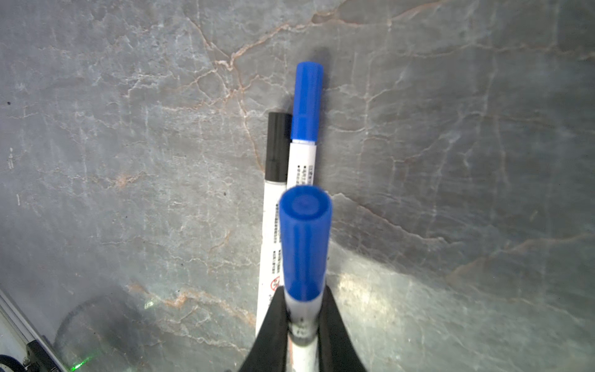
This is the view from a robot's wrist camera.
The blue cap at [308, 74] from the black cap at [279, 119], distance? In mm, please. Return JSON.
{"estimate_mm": 25}

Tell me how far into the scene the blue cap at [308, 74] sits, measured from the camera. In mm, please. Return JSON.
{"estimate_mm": 97}

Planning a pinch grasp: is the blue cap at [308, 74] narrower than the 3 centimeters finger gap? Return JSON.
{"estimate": true}

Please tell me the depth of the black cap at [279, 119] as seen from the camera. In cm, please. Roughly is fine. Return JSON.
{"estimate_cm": 11}

